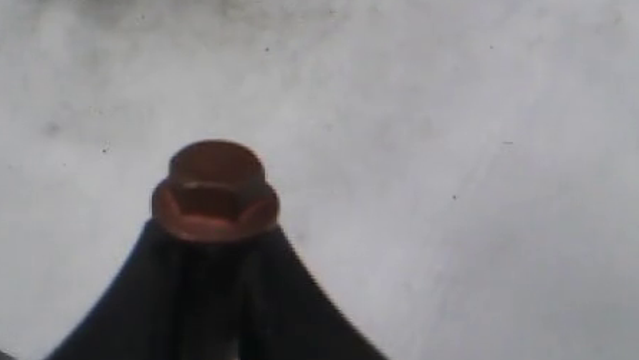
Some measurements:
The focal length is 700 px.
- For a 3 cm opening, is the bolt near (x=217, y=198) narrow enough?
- Yes
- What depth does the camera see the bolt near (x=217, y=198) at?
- 10.3 cm
